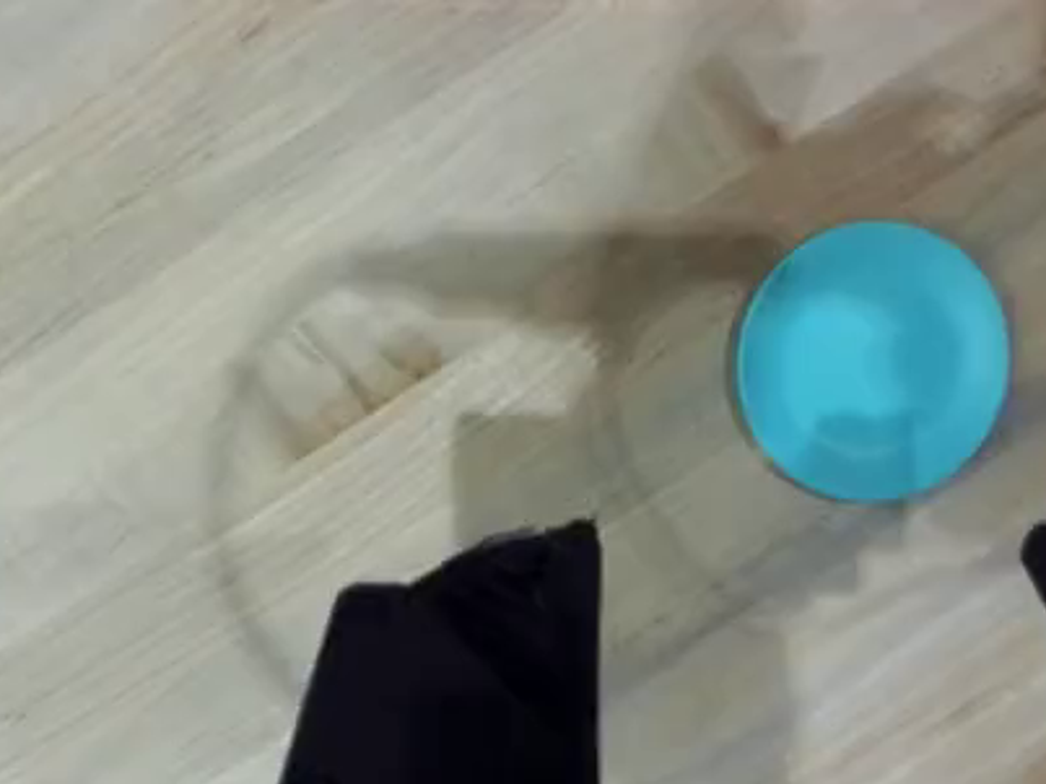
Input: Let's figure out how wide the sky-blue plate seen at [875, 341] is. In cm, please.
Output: Just about 11.5 centimeters.
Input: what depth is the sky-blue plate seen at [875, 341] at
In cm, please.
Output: 39.3 centimeters from the camera.
